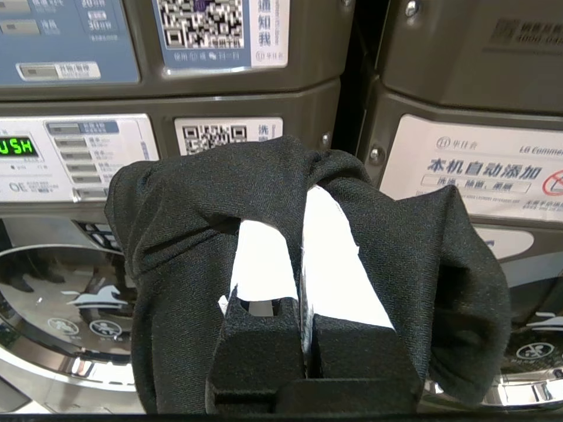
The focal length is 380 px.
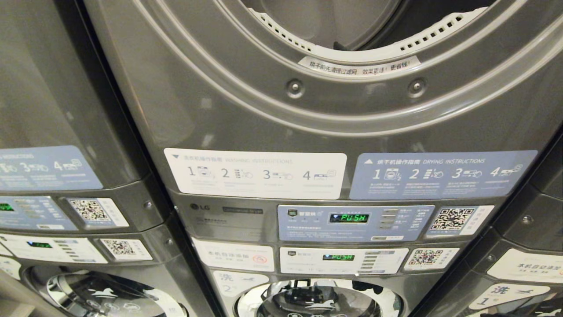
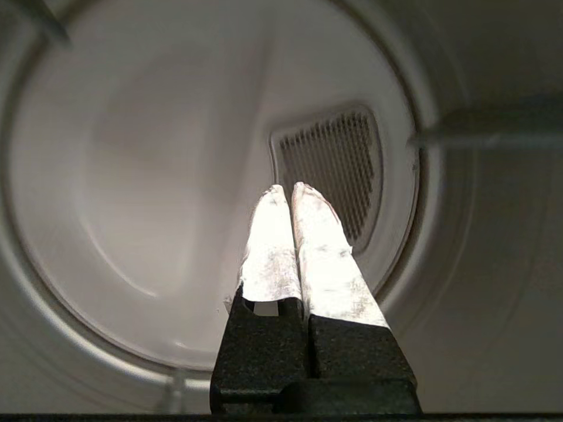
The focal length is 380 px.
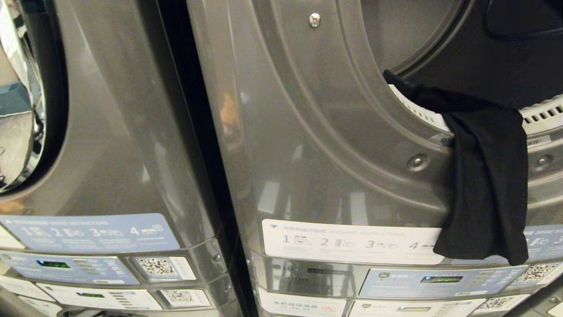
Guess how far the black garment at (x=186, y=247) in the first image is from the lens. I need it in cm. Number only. 13.5
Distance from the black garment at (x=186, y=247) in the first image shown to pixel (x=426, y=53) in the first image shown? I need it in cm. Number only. 26.3
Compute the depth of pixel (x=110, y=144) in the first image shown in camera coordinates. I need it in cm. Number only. 34.9
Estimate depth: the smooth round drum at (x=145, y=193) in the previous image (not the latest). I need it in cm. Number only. 54.7
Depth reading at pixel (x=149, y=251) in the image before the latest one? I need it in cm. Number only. 56.5
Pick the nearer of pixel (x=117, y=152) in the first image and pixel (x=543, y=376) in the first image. pixel (x=117, y=152) in the first image
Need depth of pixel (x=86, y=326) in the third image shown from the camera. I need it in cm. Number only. 55.0
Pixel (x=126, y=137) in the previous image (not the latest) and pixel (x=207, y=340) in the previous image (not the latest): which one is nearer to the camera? pixel (x=126, y=137) in the previous image (not the latest)
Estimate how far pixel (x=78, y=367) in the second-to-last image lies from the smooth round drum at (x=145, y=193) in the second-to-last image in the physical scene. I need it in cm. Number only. 26.8
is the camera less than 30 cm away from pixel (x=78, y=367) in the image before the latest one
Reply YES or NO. NO.
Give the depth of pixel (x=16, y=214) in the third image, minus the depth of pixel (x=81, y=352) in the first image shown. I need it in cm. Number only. -20.7
